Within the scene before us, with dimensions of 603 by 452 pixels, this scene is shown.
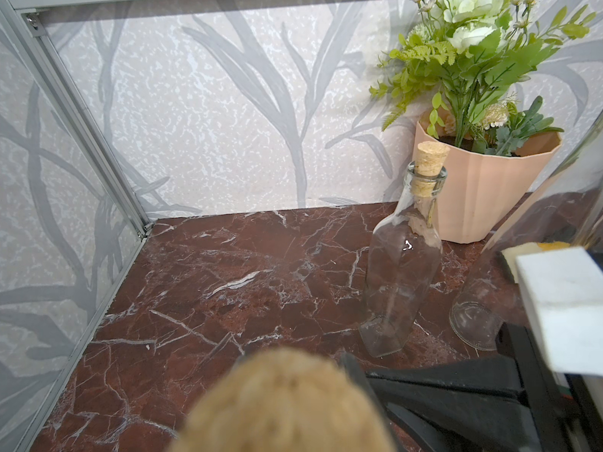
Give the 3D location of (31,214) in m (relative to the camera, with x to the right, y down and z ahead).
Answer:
(-0.413, -0.016, 0.383)

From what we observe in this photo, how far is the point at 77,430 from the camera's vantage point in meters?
0.31

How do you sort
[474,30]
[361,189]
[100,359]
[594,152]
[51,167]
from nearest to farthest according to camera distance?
[594,152] < [474,30] < [100,359] < [51,167] < [361,189]

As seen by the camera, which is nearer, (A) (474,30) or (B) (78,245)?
(A) (474,30)

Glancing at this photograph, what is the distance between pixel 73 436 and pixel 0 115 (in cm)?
41.4

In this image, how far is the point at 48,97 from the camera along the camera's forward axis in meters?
0.41

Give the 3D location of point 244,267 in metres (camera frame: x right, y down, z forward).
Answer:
(-0.109, 0.073, 0.481)

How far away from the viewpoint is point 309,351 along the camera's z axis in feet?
1.19

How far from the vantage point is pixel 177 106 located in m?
0.47

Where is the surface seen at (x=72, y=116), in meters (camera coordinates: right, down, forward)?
(-0.396, -0.177, 0.434)

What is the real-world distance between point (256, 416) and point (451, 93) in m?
0.48

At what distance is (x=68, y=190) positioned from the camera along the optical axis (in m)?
0.45

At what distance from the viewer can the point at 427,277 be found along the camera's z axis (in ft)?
0.84

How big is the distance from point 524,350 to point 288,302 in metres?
0.32

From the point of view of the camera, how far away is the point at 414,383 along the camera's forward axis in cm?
14.8

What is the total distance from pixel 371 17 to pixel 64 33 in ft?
1.59

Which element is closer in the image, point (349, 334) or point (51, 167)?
point (349, 334)

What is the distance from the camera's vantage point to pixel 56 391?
35.3 centimetres

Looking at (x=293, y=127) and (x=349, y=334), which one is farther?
(x=293, y=127)

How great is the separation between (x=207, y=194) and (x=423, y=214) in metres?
0.49

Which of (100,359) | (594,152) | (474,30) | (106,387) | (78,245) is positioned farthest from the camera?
(78,245)

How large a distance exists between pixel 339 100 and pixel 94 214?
0.52 metres

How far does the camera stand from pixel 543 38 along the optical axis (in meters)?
0.34
